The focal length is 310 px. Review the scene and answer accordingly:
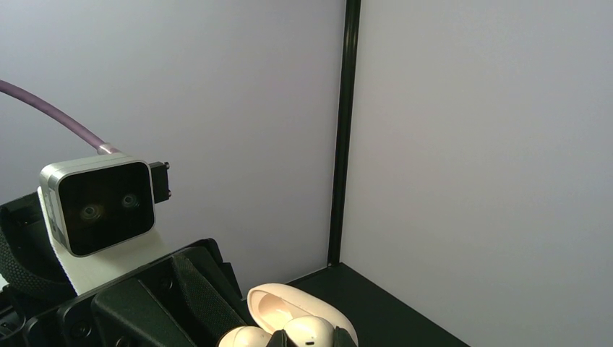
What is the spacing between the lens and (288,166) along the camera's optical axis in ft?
2.797

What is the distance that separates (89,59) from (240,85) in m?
0.290

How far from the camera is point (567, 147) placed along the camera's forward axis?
20.51 inches

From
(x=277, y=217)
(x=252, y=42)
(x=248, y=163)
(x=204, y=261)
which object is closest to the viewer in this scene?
(x=204, y=261)

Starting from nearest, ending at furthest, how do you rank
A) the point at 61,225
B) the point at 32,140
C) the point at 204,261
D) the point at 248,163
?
the point at 61,225, the point at 204,261, the point at 32,140, the point at 248,163

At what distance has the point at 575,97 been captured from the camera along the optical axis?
0.505m

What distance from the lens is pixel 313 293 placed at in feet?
2.821

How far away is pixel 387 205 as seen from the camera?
843 millimetres

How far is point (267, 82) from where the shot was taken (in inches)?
29.76

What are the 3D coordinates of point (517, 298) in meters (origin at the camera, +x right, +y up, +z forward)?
(0.425, -0.245, 0.614)

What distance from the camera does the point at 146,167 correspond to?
16.4 cm

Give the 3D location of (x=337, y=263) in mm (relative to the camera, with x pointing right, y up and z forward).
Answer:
(114, -290, 1023)

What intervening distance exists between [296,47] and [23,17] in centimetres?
52.1

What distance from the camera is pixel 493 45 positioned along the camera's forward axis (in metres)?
0.589

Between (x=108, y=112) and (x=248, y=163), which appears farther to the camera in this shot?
(x=248, y=163)

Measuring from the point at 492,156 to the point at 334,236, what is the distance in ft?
1.747

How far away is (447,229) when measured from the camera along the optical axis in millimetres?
714

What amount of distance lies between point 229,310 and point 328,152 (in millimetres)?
799

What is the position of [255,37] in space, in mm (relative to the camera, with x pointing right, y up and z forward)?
(-109, 313, 714)

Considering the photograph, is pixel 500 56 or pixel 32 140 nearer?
pixel 32 140

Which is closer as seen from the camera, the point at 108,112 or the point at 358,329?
the point at 108,112

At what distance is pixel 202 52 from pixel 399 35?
45.8cm

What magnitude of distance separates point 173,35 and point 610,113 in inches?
29.98
